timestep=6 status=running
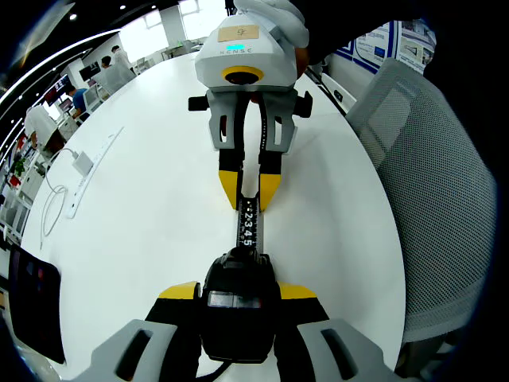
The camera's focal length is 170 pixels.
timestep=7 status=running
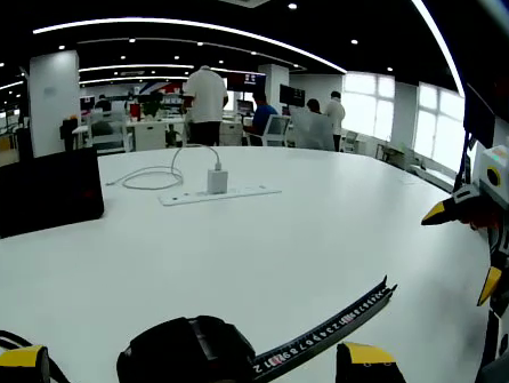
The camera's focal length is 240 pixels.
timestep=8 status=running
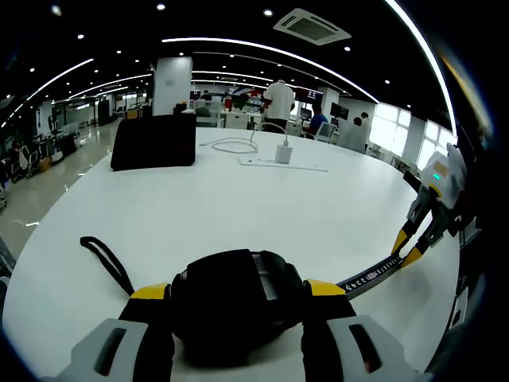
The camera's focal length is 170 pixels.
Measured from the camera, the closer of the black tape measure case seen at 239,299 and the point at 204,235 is the black tape measure case seen at 239,299.
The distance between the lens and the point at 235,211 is 258 mm.
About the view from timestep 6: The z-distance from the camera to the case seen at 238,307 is 72 mm.
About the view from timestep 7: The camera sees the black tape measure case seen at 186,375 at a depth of 85 mm.
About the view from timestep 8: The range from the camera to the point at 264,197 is 302 mm.
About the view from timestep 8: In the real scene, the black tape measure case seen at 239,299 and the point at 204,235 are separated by 153 mm, point to point.
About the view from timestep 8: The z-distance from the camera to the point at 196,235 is 204 mm.
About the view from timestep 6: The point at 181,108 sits 357 mm from the camera.
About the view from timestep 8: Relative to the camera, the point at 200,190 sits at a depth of 296 mm.
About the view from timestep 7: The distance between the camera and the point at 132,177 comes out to 600 mm.
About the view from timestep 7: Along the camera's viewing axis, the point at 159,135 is 3108 mm out.
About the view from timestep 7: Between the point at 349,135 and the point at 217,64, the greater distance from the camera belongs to the point at 217,64.
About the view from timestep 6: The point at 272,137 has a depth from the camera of 152 mm.
